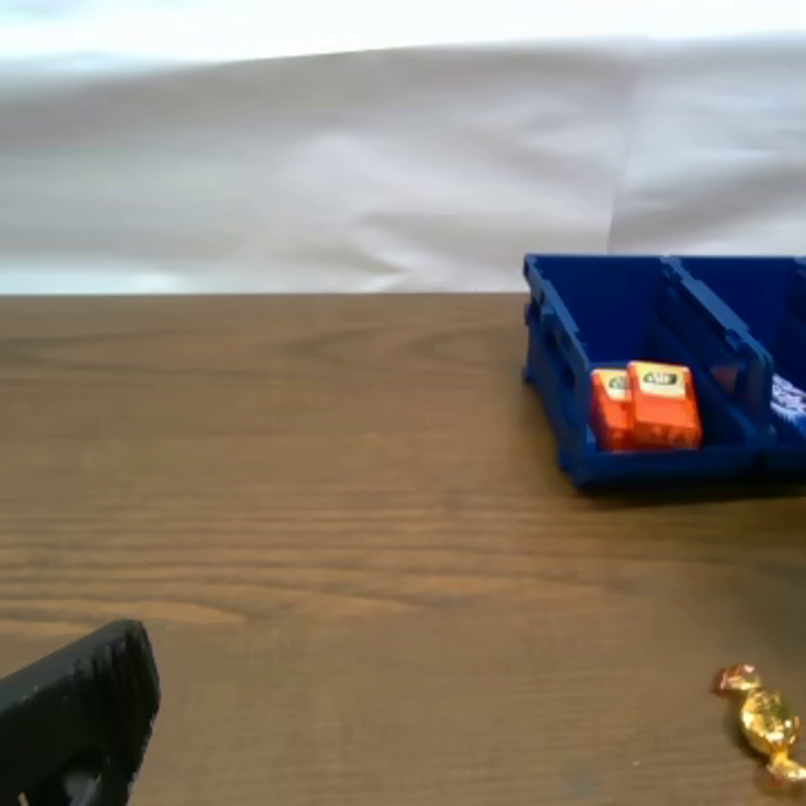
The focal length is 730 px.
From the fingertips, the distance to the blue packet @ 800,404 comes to 0.415 metres.
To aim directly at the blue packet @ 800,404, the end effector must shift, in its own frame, down.
